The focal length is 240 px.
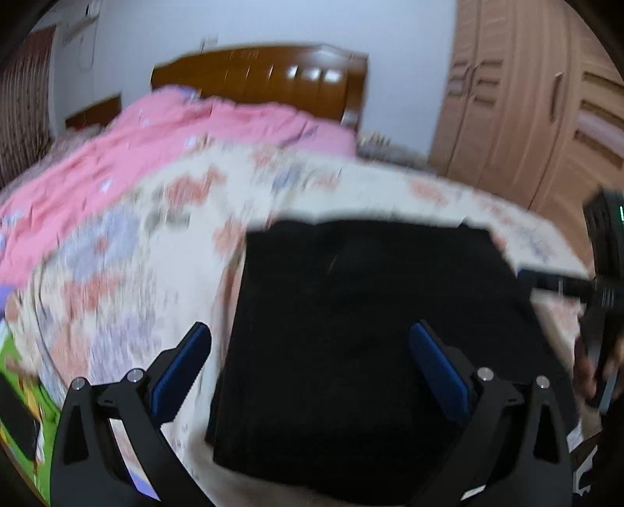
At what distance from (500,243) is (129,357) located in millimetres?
532

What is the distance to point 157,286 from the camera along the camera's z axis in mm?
207

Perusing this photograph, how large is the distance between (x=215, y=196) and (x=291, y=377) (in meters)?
0.317

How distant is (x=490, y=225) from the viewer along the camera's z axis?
1.233 feet

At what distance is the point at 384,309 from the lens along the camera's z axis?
0.144 metres

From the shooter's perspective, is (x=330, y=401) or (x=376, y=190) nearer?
(x=330, y=401)

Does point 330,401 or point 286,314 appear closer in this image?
point 330,401

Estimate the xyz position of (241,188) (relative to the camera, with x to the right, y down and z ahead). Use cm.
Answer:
(-11.4, -11.0, 37.3)

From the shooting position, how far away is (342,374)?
110mm

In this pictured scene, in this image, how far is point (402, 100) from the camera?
56.58 inches

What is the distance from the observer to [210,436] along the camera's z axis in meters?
0.118

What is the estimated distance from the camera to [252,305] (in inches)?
5.45

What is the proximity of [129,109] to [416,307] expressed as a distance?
73.23 inches

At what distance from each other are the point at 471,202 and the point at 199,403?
0.573 meters

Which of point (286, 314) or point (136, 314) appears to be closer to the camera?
point (286, 314)

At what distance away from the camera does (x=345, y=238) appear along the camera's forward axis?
18.7cm

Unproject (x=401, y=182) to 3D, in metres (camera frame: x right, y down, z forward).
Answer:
(0.185, -0.150, 0.451)
